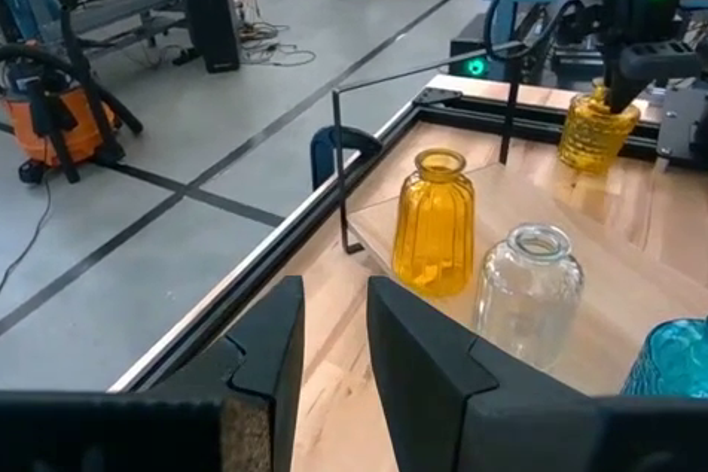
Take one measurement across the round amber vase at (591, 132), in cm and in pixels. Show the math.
Real span ~ 7.9 cm
Opposite edges: (571, 167), (607, 107)
Span in the image = sqrt((607 - 571)**2 + (167 - 107)**2) = 70 px
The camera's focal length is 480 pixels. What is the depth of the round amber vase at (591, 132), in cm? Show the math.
Distance = focal length * real span / span in the image = 480 * 7.9 / 70 = 54.2 cm
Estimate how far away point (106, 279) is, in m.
1.803
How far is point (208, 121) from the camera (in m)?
2.859
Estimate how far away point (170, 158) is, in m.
2.531
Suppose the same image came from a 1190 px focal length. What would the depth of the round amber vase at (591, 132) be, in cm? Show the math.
Distance = focal length * real span / span in the image = 1190 * 7.9 / 70 = 134.3 cm
